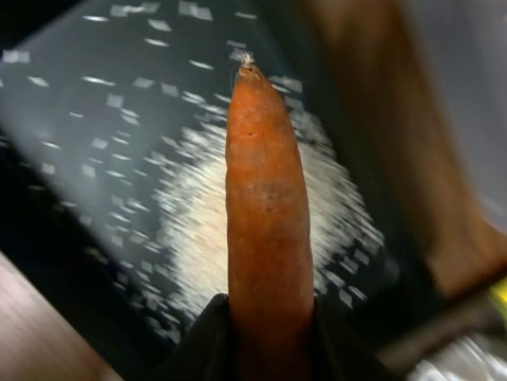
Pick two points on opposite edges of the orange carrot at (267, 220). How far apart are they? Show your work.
Physical span ≈ 1.9 cm
Edge pixels: (229, 221), (309, 220)
Span in pixels = √((309 - 229)² + (221 - 220)²) = 80 px
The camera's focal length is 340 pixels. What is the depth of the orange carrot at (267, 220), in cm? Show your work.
Depth = focal length · physical span / span in pixels = 340 · 1.9 / 80 = 8.1 cm
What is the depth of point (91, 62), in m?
0.19
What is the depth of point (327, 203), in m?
0.22
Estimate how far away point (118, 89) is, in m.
0.19
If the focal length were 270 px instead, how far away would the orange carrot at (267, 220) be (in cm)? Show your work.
Depth = focal length · physical span / span in pixels = 270 · 1.9 / 80 = 6.4 cm
